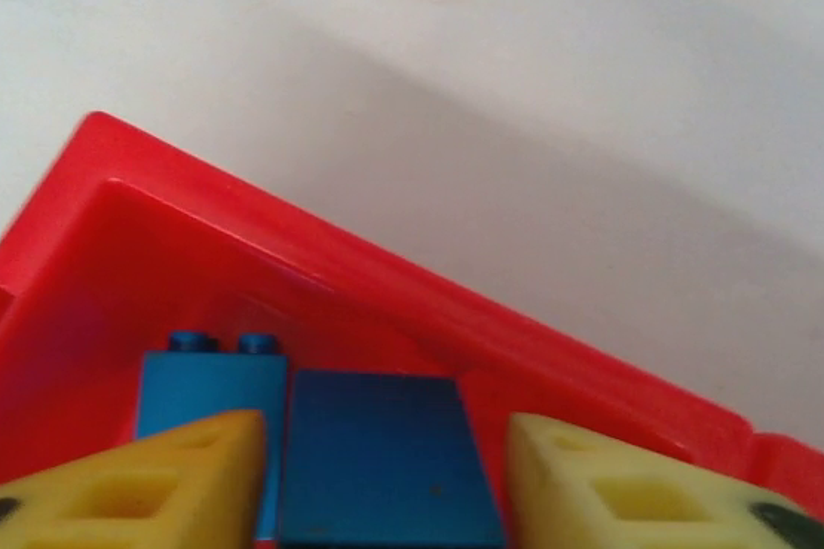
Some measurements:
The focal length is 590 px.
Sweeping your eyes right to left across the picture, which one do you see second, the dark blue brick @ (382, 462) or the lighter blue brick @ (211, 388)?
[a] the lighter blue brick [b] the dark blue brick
a

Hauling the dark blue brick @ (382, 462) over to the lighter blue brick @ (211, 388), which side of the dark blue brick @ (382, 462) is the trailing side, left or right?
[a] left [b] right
b

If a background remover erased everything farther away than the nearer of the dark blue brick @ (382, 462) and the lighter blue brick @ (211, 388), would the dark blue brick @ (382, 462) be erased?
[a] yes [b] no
b

